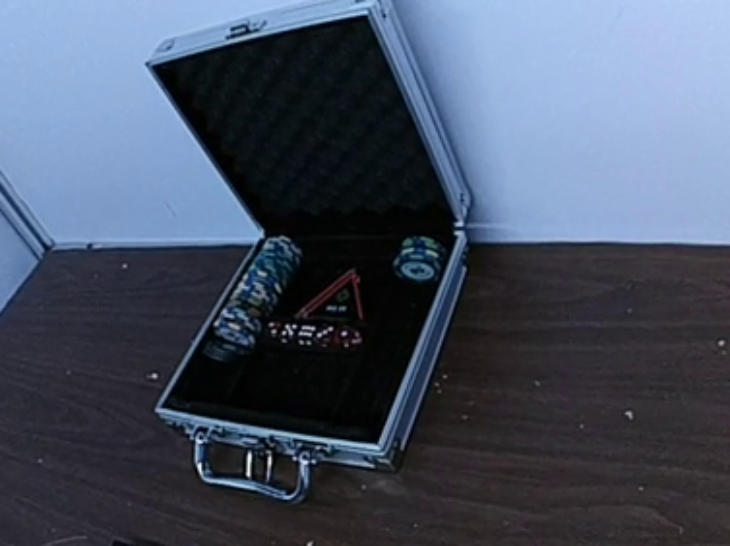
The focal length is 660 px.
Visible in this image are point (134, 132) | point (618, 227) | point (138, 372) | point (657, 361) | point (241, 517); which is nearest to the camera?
point (657, 361)

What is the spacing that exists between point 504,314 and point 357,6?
249 millimetres

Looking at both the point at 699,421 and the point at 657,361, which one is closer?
the point at 699,421

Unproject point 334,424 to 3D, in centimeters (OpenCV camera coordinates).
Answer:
(-2.1, 10.2, 43.5)

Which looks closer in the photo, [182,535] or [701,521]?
[701,521]

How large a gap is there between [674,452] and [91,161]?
66.5cm

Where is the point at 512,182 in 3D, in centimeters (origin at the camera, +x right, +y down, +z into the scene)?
(11.7, -7.2, 51.5)

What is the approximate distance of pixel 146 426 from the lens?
0.54 metres

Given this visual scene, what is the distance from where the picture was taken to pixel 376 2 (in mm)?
393

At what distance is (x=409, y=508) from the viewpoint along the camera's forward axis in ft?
1.31

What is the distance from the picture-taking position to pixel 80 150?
0.71 meters

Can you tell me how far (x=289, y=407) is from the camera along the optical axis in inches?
19.14

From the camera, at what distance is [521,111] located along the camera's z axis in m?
0.47

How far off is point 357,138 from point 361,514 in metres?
0.27

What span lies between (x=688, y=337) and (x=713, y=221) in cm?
10.5

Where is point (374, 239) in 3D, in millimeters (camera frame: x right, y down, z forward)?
(8, -29, 564)

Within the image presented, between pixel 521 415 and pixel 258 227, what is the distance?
1.045 feet

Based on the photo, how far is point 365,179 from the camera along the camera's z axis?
52.1 cm

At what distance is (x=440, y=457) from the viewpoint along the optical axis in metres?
0.42

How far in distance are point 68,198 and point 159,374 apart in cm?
34.4

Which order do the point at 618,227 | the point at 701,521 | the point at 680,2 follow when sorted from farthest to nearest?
the point at 618,227, the point at 680,2, the point at 701,521

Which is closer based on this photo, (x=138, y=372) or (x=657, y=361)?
(x=657, y=361)

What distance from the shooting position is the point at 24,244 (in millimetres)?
890
